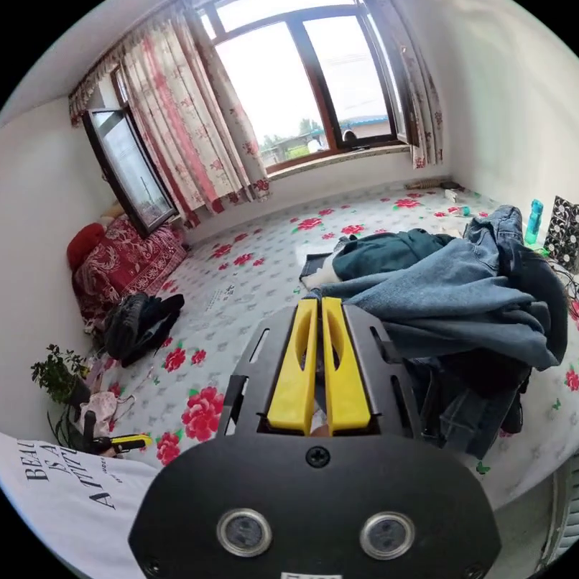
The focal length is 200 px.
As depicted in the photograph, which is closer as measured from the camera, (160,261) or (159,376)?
(159,376)

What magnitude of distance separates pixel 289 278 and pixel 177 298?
2.379ft

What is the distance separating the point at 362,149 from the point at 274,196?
98.1cm

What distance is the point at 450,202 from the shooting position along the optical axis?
1221 mm

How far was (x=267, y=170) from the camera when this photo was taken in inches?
71.50

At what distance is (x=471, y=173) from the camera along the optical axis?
1151 mm

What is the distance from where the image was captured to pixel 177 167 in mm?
1616

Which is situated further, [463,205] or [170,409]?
[463,205]

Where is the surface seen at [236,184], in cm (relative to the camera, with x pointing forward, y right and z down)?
(172.2, -50.6, -96.9)

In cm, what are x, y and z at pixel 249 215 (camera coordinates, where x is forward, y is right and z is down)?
(198.2, -41.7, -75.8)

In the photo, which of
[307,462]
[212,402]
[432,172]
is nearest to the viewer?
[307,462]

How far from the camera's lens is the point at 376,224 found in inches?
49.90

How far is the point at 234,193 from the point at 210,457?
6.781ft

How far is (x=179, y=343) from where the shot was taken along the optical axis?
39.80 inches

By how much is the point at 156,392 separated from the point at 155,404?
0.210ft

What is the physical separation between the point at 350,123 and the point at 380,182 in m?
0.706

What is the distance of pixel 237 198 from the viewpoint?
182.5 centimetres

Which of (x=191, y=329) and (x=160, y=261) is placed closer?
(x=191, y=329)

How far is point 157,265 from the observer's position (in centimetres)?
175.2

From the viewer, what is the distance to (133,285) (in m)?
1.488

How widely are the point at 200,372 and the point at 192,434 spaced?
27.6 centimetres

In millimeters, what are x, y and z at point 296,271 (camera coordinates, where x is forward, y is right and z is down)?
(1126, 37, -99)

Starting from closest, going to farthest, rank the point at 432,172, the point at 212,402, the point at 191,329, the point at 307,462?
the point at 307,462
the point at 212,402
the point at 191,329
the point at 432,172
